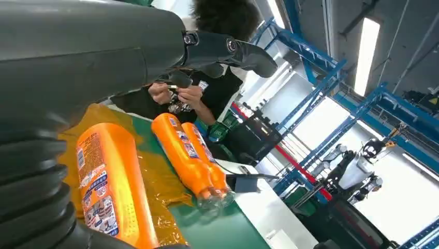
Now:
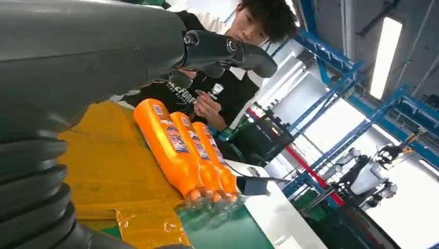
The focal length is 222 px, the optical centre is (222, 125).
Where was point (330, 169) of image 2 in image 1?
[318, 165]
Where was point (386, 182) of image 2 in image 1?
[372, 176]
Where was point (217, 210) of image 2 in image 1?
[208, 206]
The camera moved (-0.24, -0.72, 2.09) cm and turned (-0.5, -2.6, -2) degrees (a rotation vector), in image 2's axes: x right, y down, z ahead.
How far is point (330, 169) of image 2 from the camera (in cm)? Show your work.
Same point in image 1: (318, 165)
Lens distortion: small
Corrected for the turn = (318, 165) rotated by (0.5, 2.6, 2) degrees = (329, 167)
Disparity in y = 167 − 169 = -2 px, too small to triangulate
Depth by eye ≈ 266.1 cm
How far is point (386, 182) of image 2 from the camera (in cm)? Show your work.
Same point in image 1: (372, 176)
Lens distortion: small
Corrected for the turn = (372, 176) rotated by (0.5, 2.6, 2) degrees = (385, 181)
Disparity in x = 385 − 386 = -1 px, too small to triangulate
Depth by eye ≈ 254.4 cm
